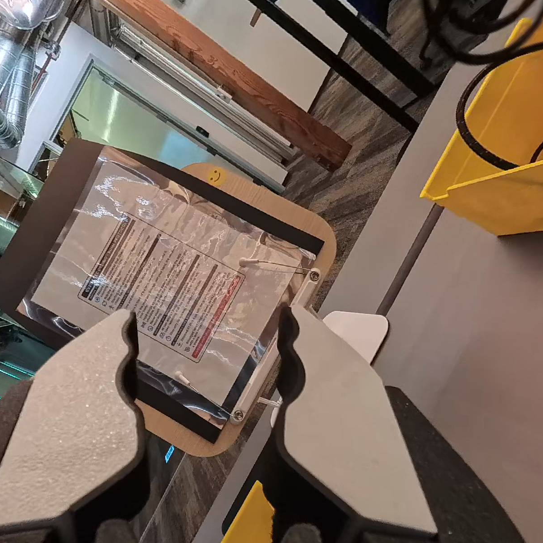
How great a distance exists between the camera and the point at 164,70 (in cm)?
458.9

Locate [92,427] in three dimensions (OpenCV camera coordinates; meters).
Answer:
(-0.038, 0.034, 0.068)

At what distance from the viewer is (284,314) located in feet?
0.409

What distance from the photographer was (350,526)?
0.058m

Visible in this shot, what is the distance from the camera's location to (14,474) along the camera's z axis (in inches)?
2.16

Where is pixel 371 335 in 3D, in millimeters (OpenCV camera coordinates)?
(134, 98, 525)

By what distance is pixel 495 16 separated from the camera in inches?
44.48

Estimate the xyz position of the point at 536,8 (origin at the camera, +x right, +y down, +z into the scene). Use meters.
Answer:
(0.390, -0.384, 0.715)

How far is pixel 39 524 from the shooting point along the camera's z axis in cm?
4.8

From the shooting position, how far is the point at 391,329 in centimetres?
51.0

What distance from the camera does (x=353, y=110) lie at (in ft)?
12.515

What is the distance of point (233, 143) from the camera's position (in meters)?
4.331
